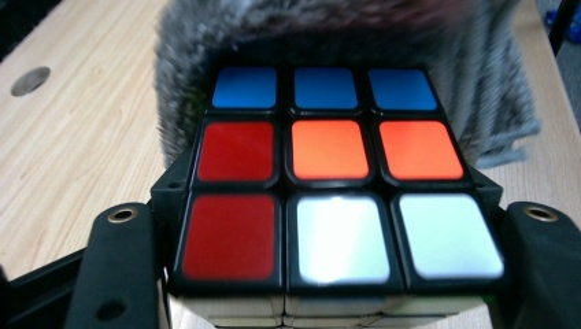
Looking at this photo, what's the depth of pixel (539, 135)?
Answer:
18.3 cm
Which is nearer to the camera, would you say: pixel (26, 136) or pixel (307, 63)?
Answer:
pixel (307, 63)
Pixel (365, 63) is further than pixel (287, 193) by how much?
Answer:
2.2 cm
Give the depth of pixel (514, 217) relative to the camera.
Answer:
6.9 cm
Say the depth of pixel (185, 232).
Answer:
6.2 cm
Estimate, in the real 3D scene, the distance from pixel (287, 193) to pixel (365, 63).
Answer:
5.0 cm
